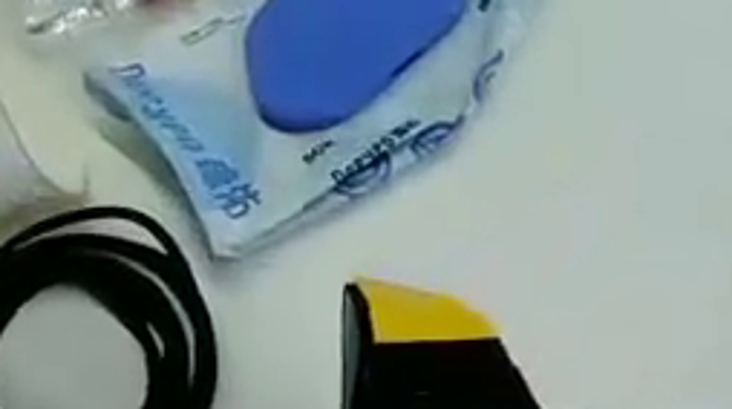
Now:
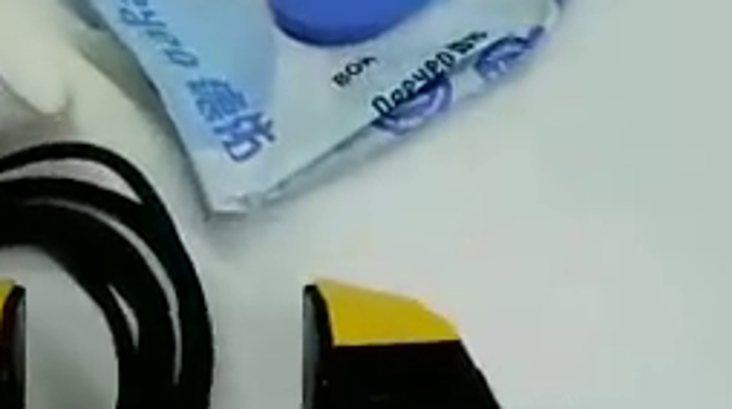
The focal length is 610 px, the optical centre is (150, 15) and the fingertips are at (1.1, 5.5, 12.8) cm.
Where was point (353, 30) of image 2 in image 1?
[318, 120]
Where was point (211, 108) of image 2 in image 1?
[213, 180]
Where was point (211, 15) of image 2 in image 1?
[210, 110]
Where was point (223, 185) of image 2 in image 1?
[223, 237]
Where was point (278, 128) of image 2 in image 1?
[262, 194]
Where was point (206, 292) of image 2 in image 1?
[212, 317]
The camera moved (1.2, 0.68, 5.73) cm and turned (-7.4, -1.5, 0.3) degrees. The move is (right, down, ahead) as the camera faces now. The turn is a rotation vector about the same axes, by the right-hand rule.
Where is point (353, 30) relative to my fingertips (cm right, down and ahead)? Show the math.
Match in image 1: (318, 120)
Lens distortion: small
Without the rotation = (318, 120) rotated by (7.4, 1.5, -0.3) degrees = (333, 40)
Shift in x = 333 − 353 = -20 px
Pixels from centre = 333 − 150 = 183 px
Depth = (focal length × move right − pixels from centre × move ahead) / shift = (610 × 1.2 − 183 × 5.73) / (-20) = (732 − 1048.59) / (-20) = -316.59 / (-20) = 15.8 cm
Right of the camera ≈ 5.5 cm
Down from the camera ≈ 0.4 cm
Offset = (right, down, depth) − fingertips = (5.5, 0.4, 15.8) − (1.1, 5.5, 12.8) = (4.4, -5.1, 3.0) cm
Is that point where the fingertips would close? no
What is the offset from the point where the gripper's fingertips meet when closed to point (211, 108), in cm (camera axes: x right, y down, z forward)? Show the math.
Match in image 1: (213, 180)
Lens distortion: too large to triangulate
Depth by eye ≈ 16.0 cm
Right of the camera = (x − centre x) × depth / focal length = (211 − 150) × 16.0 / 610 = 1.6 cm
Down from the camera = (y − centre y) × depth / focal length = (108 − 15) × 16.0 / 610 = 2.4 cm
Offset = (right, down, depth) − fingertips = (1.6, 2.4, 16.0) − (1.1, 5.5, 12.8) = (0.5, -3.1, 3.2) cm
Is that point where the fingertips would close? no
